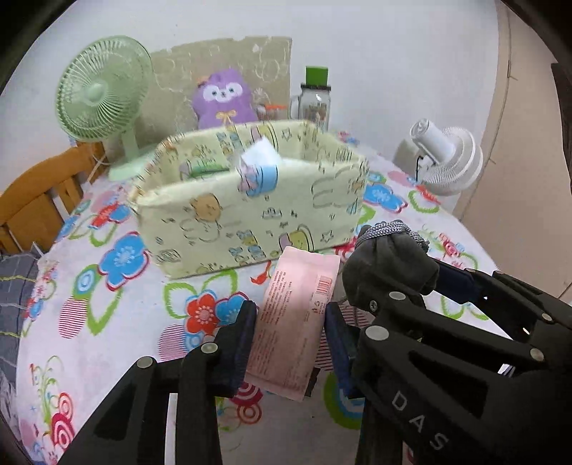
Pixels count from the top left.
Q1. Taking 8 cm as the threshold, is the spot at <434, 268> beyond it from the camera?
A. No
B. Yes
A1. B.

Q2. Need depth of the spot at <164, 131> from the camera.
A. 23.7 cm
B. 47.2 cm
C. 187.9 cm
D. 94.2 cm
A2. B.

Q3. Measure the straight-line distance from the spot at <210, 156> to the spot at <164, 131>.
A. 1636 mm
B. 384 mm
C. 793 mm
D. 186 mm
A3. B.

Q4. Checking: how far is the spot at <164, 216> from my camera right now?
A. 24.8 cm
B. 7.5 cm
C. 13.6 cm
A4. C.

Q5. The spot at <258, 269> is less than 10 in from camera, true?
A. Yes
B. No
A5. A.

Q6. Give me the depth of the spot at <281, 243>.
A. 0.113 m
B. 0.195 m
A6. B.

